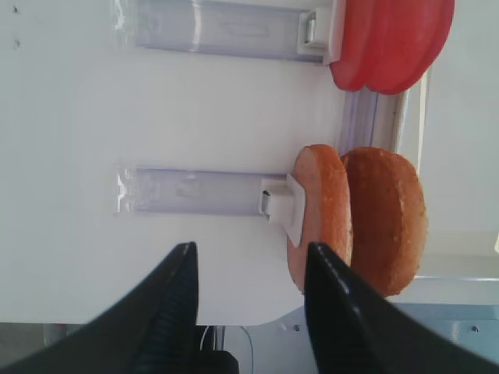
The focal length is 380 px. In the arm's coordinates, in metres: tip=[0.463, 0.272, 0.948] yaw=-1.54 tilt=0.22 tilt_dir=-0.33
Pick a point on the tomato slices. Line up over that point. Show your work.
Tomato slices: pixel (390, 43)
Where the gripper would land: (232, 168)
Gap right in the picture ≈ 0.089 m
Gap up in the picture ≈ 0.081 m
Picture right, in the arm's axes = (cos(yaw), sin(yaw)) = (cos(-1.54), sin(-1.54)) = (0.031, -1.000)
Picture up, in the arm's axes = (-sin(yaw), cos(yaw)) = (1.000, 0.031)
Move = gap right * picture right + gap up * picture up = 0.089 * (0.031, -1.000) + 0.081 * (1.000, 0.031) = (0.084, -0.086) m
Target = tip + move = (0.463, 0.272) + (0.084, -0.086) = (0.547, 0.186) m
Distance to move = sqrt(0.084^2 + (-0.086)^2) = 0.120 m
Already lined up (within 0.02 m)? 0.120 >= 0.02, so no
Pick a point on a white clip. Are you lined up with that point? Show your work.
White clip: pixel (281, 204)
Where the gripper would land: (232, 168)
Gap right in the picture ≈ 0.030 m
Gap up in the picture ≈ -0.018 m
Picture right, in the arm's axes = (cos(yaw), sin(yaw)) = (cos(-1.54), sin(-1.54)) = (0.031, -1.000)
Picture up, in the arm's axes = (-sin(yaw), cos(yaw)) = (1.000, 0.031)
Move = gap right * picture right + gap up * picture up = 0.030 * (0.031, -1.000) + (-0.018) * (1.000, 0.031) = (-0.017, -0.031) m
Target = tip + move = (0.463, 0.272) + (-0.017, -0.031) = (0.446, 0.241) m
Distance to move = sqrt((-0.017)^2 + (-0.031)^2) = 0.035 m
Lined up (within 0.02 m)? 0.035 >= 0.02, so no
